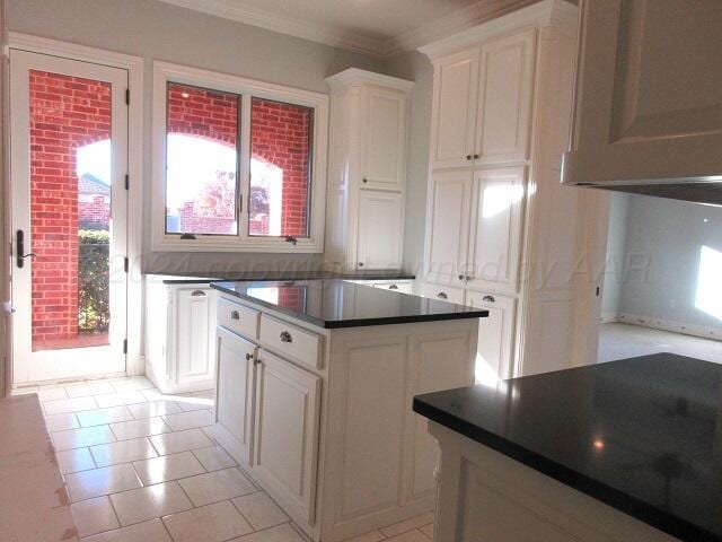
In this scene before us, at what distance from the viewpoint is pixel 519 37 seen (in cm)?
325

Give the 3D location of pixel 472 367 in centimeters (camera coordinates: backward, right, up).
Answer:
(-226, 48, -41)

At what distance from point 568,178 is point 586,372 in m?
0.70

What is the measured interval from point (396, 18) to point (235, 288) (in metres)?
2.87

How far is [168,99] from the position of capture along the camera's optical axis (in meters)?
4.07

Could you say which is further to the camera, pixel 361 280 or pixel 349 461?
pixel 361 280

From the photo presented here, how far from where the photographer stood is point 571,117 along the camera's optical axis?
2.68 ft

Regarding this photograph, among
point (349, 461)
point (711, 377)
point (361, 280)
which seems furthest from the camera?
point (361, 280)

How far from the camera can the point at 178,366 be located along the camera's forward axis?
12.0 feet

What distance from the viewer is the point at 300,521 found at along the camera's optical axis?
2.08 metres

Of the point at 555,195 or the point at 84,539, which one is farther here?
the point at 555,195

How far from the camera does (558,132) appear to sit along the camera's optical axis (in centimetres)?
326

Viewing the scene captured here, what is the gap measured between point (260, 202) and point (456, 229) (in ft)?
5.81

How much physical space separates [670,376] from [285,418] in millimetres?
1401

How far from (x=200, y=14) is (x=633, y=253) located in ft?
23.5

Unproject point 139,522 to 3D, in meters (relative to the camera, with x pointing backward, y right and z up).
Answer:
(-2.13, -0.90, -1.02)

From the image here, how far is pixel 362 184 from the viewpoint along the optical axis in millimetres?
4539

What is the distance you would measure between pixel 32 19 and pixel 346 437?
135 inches

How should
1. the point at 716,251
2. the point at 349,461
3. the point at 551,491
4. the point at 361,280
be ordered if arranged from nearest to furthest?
the point at 551,491, the point at 349,461, the point at 361,280, the point at 716,251

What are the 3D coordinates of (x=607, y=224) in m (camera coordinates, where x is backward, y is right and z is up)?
(-3.47, 1.62, 0.31)

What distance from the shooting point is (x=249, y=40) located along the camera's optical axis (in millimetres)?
4289

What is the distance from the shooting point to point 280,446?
2.20 m

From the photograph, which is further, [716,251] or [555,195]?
[716,251]
